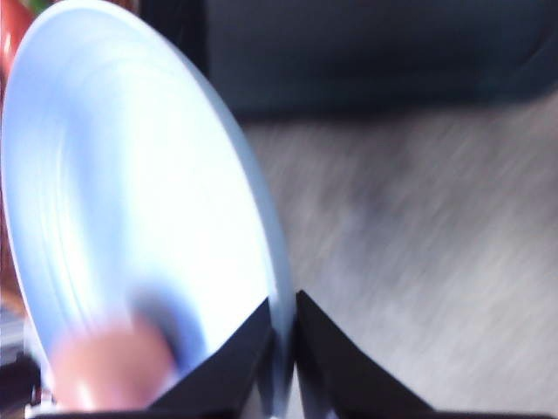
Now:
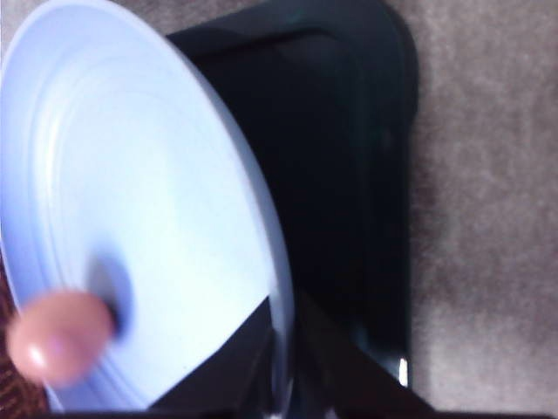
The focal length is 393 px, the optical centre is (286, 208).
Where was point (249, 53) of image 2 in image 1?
out of view
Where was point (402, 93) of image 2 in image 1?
out of view
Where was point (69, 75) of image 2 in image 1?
out of view
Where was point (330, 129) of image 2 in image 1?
out of view
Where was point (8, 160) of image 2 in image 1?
out of view
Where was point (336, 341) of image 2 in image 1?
on the gripper
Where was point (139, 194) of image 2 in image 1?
out of view
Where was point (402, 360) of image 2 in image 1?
out of view
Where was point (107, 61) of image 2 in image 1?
out of view
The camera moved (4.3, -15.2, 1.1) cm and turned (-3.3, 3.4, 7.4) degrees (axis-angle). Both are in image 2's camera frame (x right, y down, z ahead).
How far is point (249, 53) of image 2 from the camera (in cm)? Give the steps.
Same point in image 1: out of view, so can't triangulate
Estimated depth ≈ 12.4 cm
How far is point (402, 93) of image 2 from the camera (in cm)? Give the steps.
Same point in image 1: out of view, so can't triangulate
Estimated depth ≈ 9.9 cm
